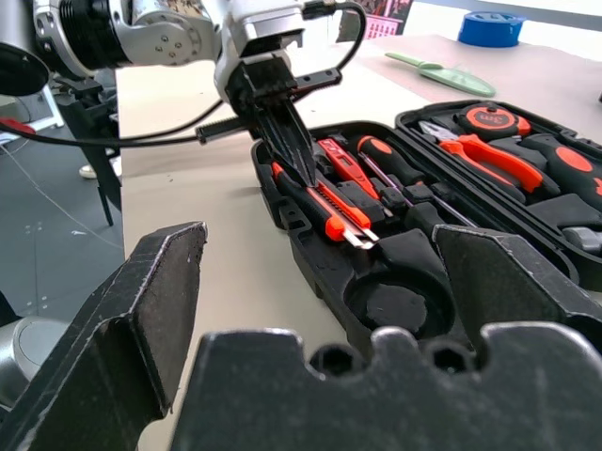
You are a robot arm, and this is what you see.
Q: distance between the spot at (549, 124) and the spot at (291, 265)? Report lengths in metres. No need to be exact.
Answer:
0.30 m
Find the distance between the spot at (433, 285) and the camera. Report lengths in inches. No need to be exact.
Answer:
8 in
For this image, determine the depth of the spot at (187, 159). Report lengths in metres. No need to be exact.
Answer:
0.38 m
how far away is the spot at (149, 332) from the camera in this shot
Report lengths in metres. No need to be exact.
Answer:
0.06 m
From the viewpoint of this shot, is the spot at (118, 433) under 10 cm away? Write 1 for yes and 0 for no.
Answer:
1
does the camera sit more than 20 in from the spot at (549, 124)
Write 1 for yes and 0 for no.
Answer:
0
